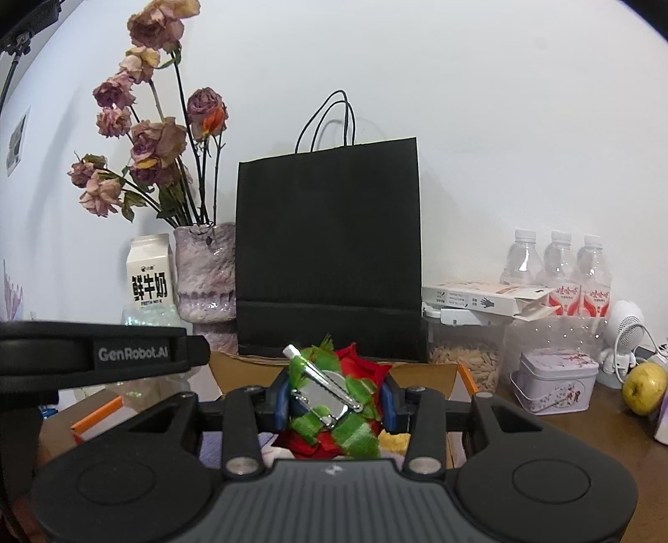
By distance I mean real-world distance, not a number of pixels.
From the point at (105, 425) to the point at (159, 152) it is 0.335 meters.
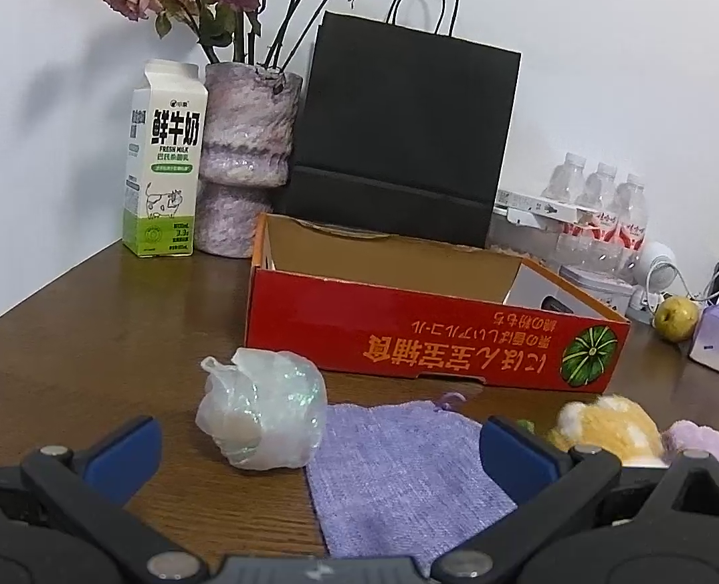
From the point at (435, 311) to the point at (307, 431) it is 0.162 meters.
